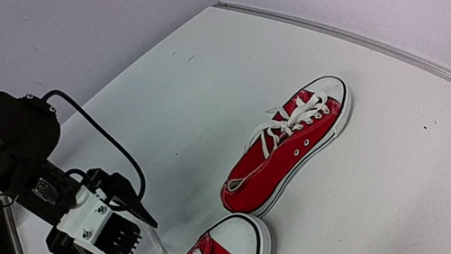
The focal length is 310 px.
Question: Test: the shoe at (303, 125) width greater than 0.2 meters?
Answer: no

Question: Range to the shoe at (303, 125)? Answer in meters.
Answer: 0.370 meters

